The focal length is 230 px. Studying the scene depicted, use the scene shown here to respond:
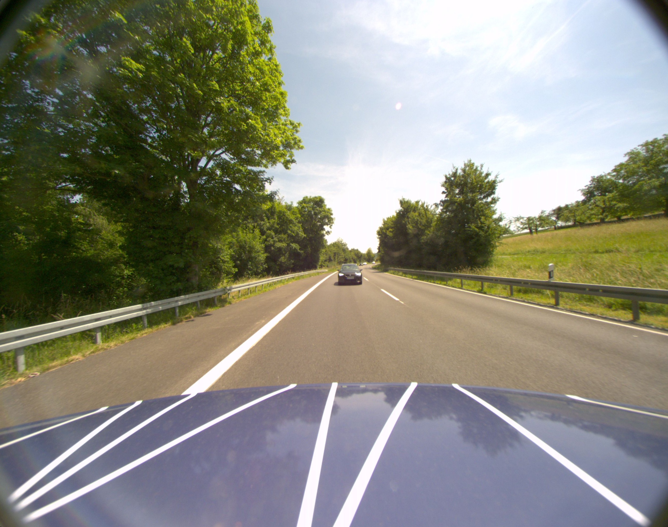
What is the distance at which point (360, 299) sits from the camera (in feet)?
35.8

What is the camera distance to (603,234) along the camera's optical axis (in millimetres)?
22748

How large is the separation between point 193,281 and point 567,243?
31715 millimetres

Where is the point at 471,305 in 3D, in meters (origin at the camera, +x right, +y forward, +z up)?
(5.33, 9.19, -1.54)

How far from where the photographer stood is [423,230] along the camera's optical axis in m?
33.3

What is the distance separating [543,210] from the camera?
57.0m

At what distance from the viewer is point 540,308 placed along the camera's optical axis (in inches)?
323

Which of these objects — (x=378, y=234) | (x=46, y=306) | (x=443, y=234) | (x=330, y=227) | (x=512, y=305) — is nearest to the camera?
(x=512, y=305)

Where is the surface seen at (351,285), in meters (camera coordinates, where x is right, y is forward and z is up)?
(1.26, 17.69, -1.48)

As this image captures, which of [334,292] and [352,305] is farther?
[334,292]

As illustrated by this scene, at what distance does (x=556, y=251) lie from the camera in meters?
22.6

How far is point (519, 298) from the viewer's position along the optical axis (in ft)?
35.7

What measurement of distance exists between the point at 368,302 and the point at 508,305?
17.4 feet

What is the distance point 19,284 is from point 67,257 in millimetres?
1940

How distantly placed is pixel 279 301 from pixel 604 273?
1427 centimetres

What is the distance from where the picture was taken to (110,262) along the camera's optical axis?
14.8 metres

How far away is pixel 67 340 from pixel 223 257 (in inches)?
757

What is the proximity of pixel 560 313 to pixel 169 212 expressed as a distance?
1506cm

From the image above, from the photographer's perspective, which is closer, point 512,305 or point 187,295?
point 512,305

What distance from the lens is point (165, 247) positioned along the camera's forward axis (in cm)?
1038

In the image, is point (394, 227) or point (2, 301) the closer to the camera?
point (2, 301)

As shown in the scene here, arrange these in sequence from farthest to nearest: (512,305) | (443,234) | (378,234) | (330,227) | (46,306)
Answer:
(378,234) → (330,227) → (443,234) → (46,306) → (512,305)

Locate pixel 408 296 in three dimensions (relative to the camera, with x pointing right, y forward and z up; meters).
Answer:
(3.66, 11.69, -1.50)
